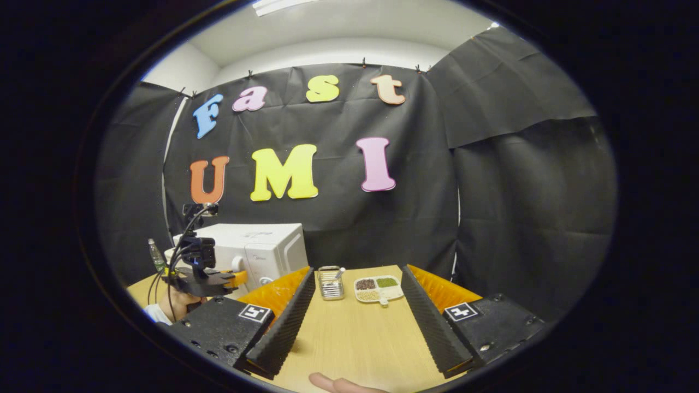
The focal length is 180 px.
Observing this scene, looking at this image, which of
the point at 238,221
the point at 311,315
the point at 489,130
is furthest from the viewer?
the point at 238,221

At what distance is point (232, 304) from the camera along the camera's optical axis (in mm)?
61

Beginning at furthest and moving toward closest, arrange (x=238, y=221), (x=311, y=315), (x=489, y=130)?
1. (x=238, y=221)
2. (x=489, y=130)
3. (x=311, y=315)

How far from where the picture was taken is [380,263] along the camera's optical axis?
778 millimetres

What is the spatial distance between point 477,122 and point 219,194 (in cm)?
135.1

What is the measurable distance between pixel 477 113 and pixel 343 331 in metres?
1.053

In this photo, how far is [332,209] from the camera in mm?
776

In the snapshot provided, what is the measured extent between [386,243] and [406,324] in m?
0.495

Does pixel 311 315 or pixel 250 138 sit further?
pixel 250 138

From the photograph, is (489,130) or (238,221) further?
(238,221)

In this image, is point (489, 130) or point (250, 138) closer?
point (489, 130)

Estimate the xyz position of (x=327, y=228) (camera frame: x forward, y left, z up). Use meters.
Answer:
(0.768, 0.106, -0.140)

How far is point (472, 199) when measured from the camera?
0.694 m

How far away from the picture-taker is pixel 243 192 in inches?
29.81

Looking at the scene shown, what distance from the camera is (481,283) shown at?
1.844 ft

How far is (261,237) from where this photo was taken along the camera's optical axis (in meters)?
0.417

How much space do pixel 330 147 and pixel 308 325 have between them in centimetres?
79.9

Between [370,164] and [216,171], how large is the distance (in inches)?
32.40

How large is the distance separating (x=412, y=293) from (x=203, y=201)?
1043 millimetres

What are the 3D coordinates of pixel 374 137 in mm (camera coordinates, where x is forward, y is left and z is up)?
(803, -116, 350)

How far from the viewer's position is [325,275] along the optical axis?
508 millimetres

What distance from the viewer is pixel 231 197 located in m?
0.747

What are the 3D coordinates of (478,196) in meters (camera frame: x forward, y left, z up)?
(0.657, -0.587, 0.024)
